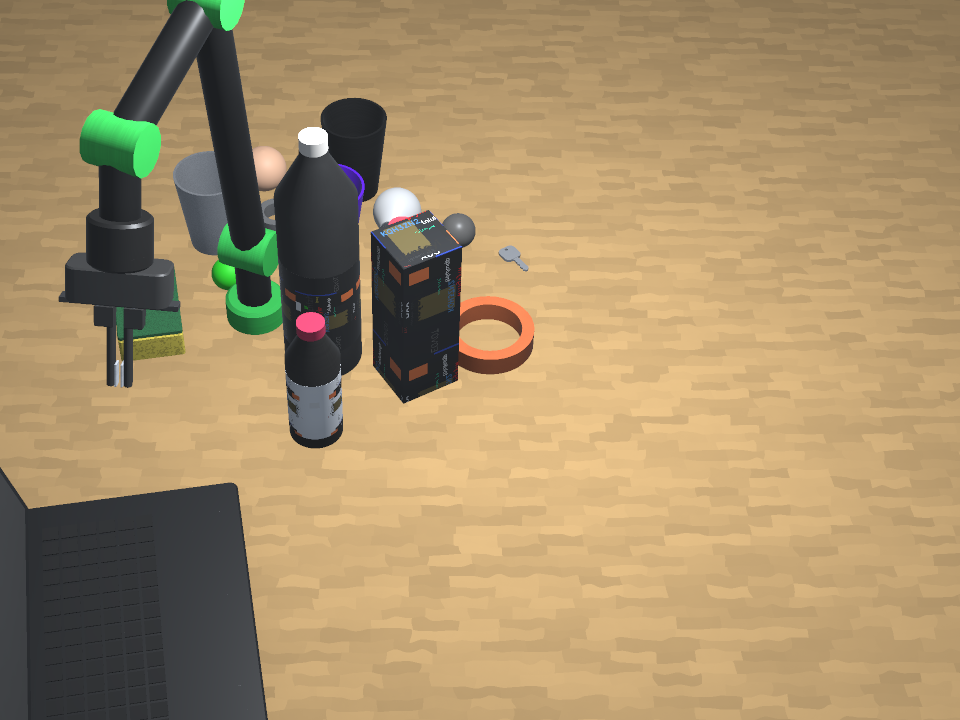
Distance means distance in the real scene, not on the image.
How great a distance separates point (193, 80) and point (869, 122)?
918mm

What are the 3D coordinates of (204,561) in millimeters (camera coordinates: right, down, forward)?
(-278, 203, 1663)

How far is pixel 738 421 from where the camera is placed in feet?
6.029

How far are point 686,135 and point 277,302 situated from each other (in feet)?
2.081

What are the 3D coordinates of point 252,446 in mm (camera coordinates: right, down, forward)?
(-247, 94, 1788)

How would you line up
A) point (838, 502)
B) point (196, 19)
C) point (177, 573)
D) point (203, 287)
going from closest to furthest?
point (196, 19) → point (177, 573) → point (838, 502) → point (203, 287)

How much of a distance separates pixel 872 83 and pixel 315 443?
100.4 cm

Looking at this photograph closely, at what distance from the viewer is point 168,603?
1626 mm

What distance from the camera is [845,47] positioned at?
2352 millimetres

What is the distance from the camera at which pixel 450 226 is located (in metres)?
1.996

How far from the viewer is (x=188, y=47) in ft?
5.067

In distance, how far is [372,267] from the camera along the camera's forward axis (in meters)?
1.767

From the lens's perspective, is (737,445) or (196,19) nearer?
(196,19)

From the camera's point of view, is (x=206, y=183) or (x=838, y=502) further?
(x=206, y=183)

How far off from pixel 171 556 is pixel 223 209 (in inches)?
18.38

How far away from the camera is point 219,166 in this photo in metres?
1.732

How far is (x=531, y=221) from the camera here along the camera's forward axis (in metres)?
2.064
